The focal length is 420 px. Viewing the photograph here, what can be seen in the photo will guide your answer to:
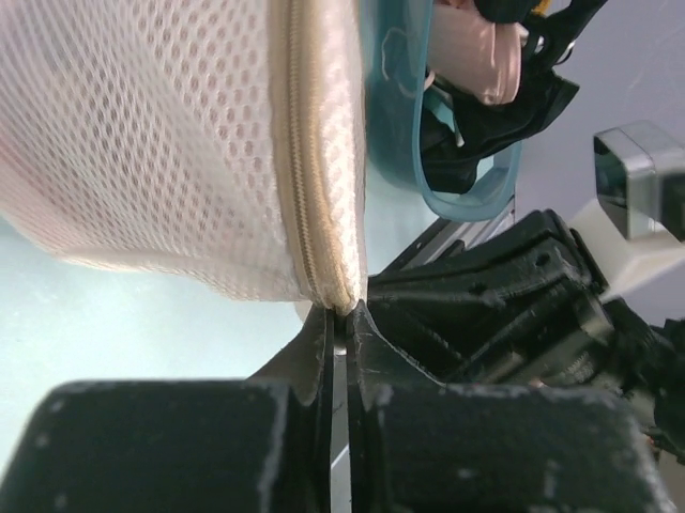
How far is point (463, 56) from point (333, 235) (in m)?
0.283

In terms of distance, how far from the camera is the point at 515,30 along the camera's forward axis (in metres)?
0.313

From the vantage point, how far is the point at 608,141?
190 millimetres

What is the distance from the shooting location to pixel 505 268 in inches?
8.38

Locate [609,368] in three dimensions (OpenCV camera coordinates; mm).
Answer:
(141, 58, 222)

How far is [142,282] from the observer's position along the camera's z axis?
263 mm

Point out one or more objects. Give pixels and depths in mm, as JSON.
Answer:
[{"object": "bra", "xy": [487, 53], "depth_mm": 323}]

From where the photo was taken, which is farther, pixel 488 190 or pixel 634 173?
pixel 488 190

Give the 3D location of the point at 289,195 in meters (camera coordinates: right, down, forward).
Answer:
(-0.016, -0.018, 0.117)

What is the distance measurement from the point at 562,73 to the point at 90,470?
71.2 centimetres

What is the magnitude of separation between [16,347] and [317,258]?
0.638ft

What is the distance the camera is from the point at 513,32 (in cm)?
31.3

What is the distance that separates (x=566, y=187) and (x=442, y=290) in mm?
566

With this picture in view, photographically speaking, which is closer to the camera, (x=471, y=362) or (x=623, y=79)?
(x=471, y=362)

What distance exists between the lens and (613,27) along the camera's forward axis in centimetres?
53.4

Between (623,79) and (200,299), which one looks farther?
(623,79)

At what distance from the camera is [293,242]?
12.4 cm

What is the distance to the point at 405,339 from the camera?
0.239m
